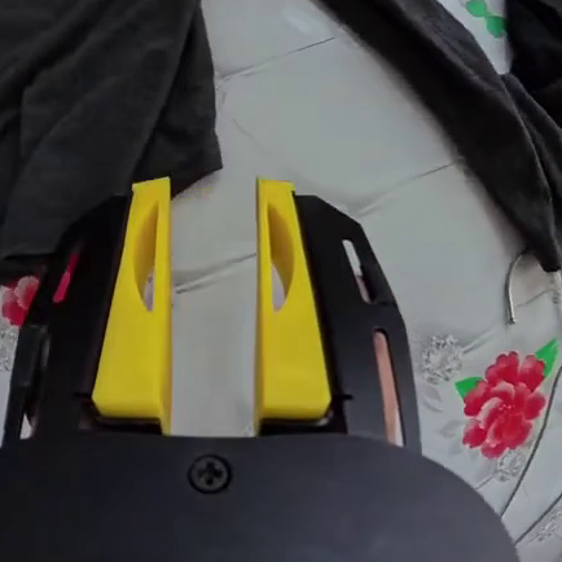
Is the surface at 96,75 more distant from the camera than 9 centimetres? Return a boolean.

true

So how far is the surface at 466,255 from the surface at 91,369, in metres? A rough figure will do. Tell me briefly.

The distance separating the surface at 466,255 and the surface at 91,369 is roughly 0.23 metres.

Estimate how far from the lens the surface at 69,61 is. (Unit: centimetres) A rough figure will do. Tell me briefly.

In this image, the depth of the surface at 69,61 is roughly 19 centimetres.

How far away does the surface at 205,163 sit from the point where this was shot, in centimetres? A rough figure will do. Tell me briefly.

The depth of the surface at 205,163 is 20 centimetres.

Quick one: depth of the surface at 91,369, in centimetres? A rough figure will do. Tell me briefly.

The surface at 91,369 lies at roughly 6 centimetres from the camera.

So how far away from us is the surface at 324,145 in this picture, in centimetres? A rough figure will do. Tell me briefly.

The camera is separated from the surface at 324,145 by 22 centimetres.

